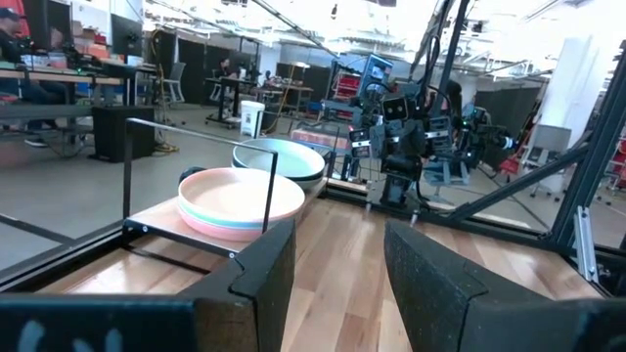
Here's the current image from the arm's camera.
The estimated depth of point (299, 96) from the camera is 4.89 m.
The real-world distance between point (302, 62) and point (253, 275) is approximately 5.22 m.
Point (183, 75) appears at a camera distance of 5.13 m.
